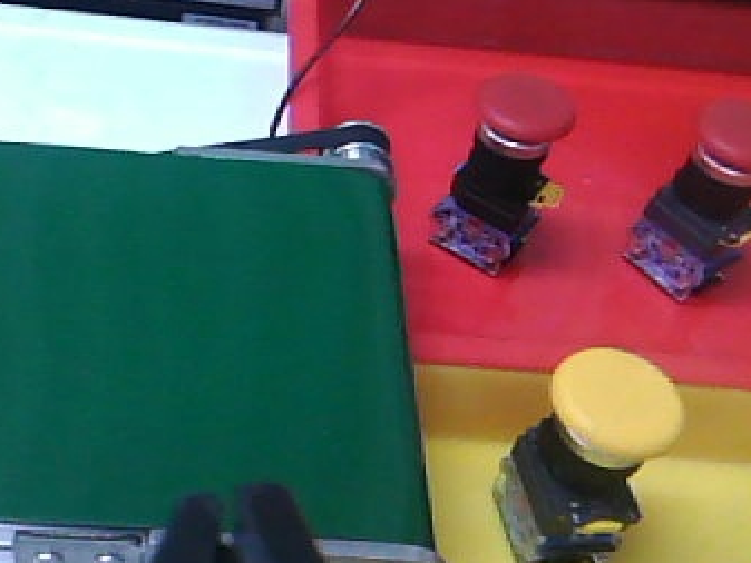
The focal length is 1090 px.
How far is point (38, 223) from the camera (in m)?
0.356
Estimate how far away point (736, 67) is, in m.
0.561
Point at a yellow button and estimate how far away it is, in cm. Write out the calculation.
Location: (613, 401)
Endpoints: (570, 357), (664, 451)
Apparent size = sqrt((664 - 570)^2 + (451 - 357)^2) = 133 px
Physical size ≈ 3.7 cm
Depth = focal length * physical size / apparent size = 1090 * 3.7 / 133 = 30.3 cm
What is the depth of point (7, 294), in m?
0.334
